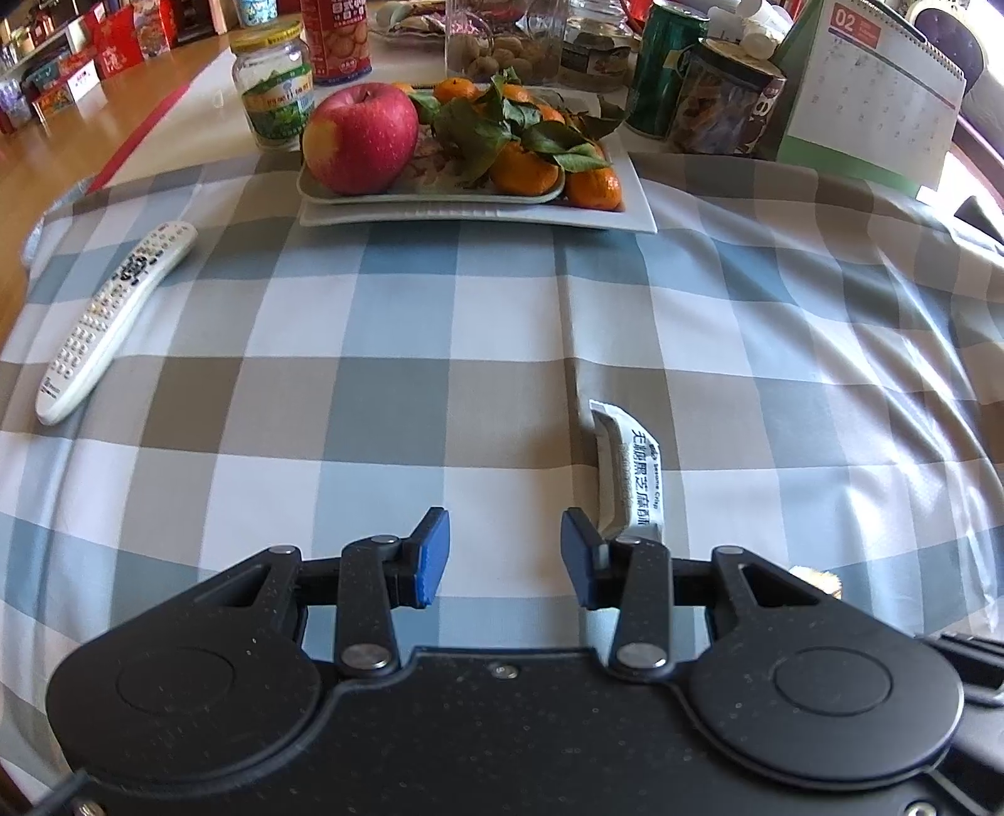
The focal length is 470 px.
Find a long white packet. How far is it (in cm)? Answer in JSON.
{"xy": [629, 457], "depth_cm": 21.2}
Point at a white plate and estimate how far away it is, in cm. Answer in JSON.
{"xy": [635, 216], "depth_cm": 29.9}
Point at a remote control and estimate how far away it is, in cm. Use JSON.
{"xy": [162, 245], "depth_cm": 26.3}
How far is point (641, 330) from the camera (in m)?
0.277
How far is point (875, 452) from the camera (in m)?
0.250
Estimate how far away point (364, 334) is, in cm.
26.2
